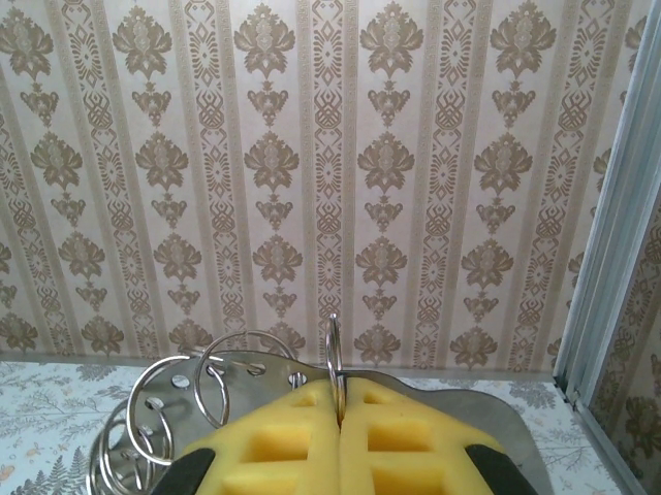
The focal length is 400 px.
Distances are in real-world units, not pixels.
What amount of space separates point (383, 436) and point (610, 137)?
0.531 m

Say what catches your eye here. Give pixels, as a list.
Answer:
- curved metal plate (496, 407)
- thin metal keyring (333, 345)

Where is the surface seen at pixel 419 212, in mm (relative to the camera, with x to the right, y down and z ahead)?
(111, -44, 518)

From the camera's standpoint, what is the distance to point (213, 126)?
0.491 m

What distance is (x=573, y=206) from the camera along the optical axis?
50.3 centimetres

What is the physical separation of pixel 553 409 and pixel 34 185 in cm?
74.2

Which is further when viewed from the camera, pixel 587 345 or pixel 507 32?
pixel 587 345

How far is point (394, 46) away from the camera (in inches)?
17.51

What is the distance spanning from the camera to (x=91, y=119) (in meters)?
0.497

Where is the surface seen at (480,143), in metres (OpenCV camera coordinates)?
(0.176, -0.124, 0.480)

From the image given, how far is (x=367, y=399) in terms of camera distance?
82 mm

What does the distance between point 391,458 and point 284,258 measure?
1.636 ft

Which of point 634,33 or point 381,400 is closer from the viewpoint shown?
point 381,400

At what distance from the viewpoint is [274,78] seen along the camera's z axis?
18.34 inches

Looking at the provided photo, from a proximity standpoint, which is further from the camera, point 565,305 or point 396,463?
point 565,305

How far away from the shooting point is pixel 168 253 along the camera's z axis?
22.12 inches

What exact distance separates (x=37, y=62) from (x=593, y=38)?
0.634 metres

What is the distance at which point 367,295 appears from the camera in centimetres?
56.9
